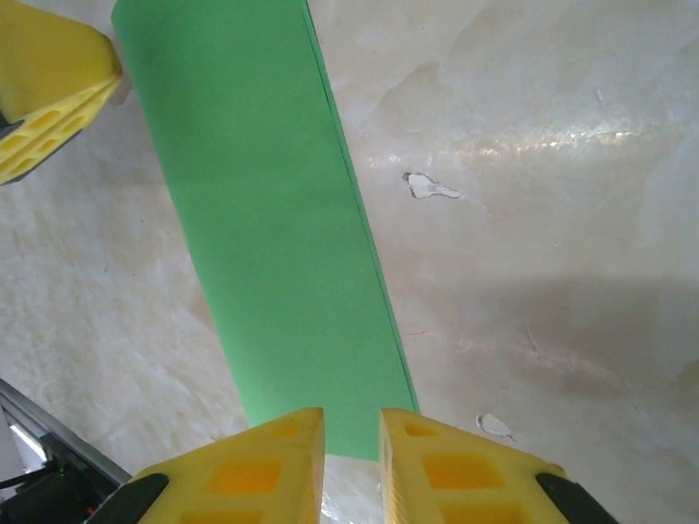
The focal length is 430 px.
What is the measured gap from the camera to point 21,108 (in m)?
0.117

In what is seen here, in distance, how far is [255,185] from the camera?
0.160 meters

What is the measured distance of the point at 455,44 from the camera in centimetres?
10.2

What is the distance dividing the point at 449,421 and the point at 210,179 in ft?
0.422

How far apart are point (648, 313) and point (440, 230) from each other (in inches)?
2.04

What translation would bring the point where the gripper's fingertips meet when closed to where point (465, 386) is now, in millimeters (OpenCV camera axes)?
(34, 1, 34)

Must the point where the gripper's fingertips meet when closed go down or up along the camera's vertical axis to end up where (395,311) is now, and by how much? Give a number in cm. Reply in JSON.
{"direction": "up", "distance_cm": 2.1}

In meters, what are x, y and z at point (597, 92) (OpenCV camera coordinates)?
(0.051, -0.036, 0.088)

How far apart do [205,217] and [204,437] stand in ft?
0.442

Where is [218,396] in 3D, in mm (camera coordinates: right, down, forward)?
(-68, 67, 221)

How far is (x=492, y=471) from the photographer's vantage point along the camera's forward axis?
0.067m

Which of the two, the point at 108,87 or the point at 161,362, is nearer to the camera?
the point at 108,87

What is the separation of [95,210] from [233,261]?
12.7cm

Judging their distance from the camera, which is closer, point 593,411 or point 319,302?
point 593,411

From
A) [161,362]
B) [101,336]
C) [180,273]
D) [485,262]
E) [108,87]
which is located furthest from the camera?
[101,336]

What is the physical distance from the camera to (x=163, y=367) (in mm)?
253

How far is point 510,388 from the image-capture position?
119 mm

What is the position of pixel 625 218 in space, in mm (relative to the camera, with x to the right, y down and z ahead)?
(59, -10, 91)

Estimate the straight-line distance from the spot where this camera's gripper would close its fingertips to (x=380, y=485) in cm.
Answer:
8.5

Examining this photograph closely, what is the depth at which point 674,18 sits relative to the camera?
0.078 m

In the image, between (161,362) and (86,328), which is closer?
(161,362)

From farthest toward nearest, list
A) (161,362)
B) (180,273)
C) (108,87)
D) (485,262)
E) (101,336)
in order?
(101,336) → (161,362) → (180,273) → (108,87) → (485,262)

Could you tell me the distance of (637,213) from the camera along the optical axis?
0.090 m

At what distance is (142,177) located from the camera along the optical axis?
0.208 m

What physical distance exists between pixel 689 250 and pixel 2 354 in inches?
26.81

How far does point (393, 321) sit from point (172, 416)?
19.3cm

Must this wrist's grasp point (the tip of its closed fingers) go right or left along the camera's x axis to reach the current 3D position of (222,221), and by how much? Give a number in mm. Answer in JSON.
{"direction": "left", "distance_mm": 53}
